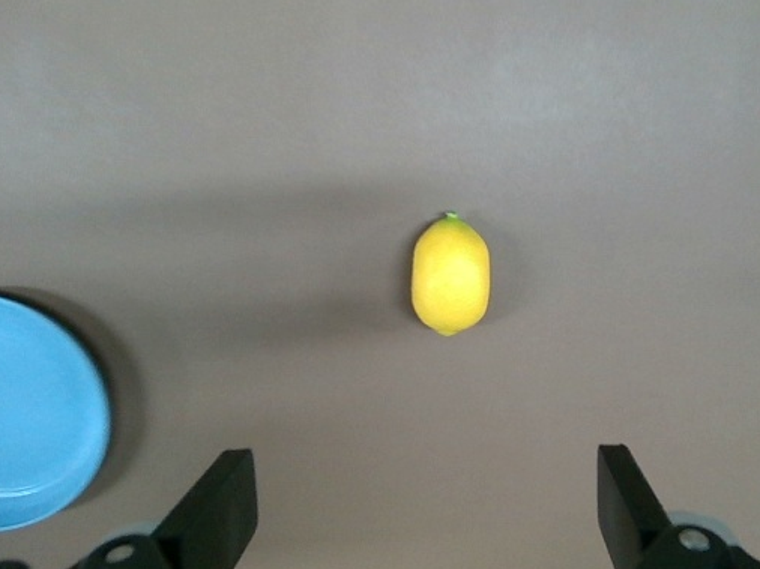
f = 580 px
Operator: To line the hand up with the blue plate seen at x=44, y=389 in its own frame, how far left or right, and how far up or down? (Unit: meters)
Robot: Move 0.325 meters left and 0.092 meters down.
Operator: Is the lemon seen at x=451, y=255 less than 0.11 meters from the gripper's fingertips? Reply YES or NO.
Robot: NO
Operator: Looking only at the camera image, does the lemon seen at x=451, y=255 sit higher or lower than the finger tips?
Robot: The lemon seen at x=451, y=255 is higher in the camera image.
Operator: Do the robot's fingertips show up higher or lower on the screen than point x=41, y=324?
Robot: The robot's fingertips are lower in the image.
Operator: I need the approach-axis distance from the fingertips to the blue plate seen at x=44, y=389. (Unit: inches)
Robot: About 11.5 inches, forward only.
